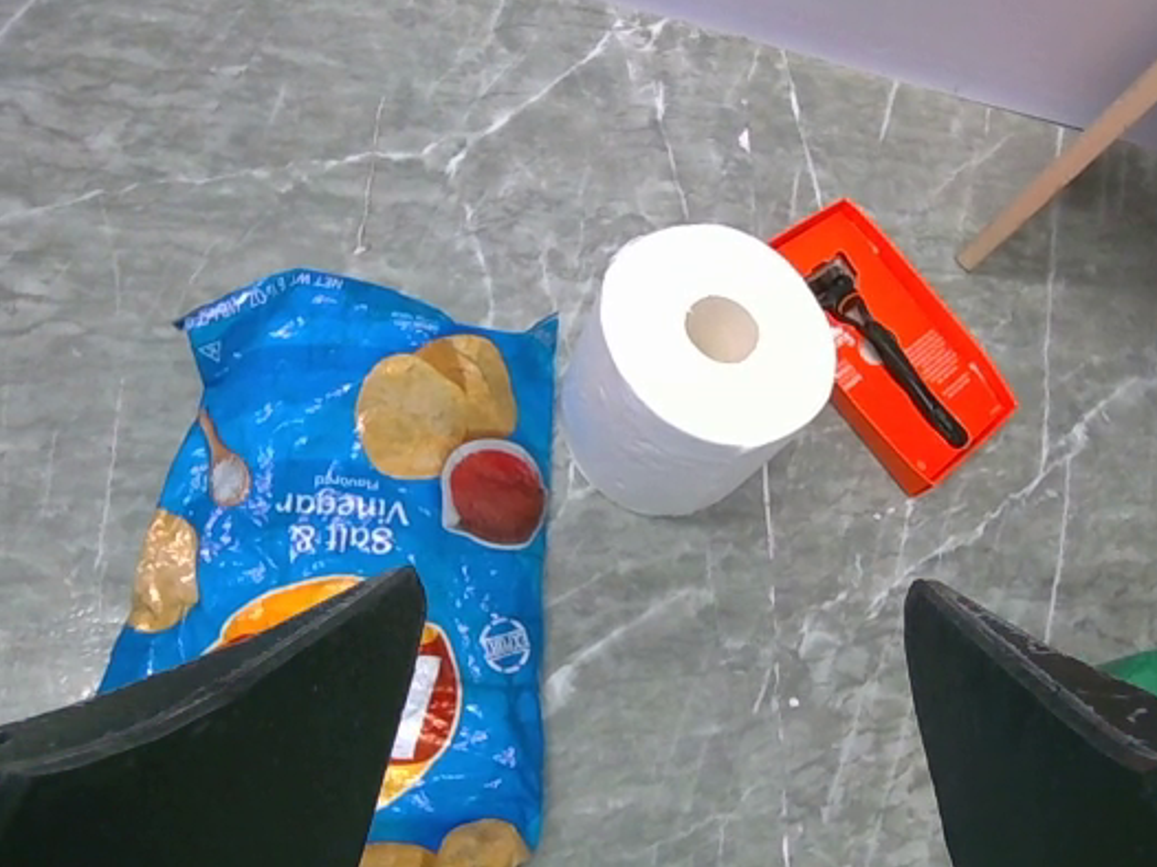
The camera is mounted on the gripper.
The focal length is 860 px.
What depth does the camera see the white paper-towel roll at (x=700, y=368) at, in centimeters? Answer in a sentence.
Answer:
The white paper-towel roll at (x=700, y=368) has a depth from the camera of 37.0 cm.
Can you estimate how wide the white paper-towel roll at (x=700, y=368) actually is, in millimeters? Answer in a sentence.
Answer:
The estimated width of the white paper-towel roll at (x=700, y=368) is 140 mm.
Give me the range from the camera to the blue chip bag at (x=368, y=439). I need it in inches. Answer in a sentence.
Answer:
The z-distance from the camera to the blue chip bag at (x=368, y=439) is 14.7 in.
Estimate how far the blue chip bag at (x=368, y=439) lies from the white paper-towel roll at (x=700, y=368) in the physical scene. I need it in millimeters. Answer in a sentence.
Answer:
The distance of the white paper-towel roll at (x=700, y=368) from the blue chip bag at (x=368, y=439) is about 148 mm.
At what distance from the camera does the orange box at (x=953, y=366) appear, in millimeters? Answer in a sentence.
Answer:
The orange box at (x=953, y=366) has a depth from the camera of 537 mm.
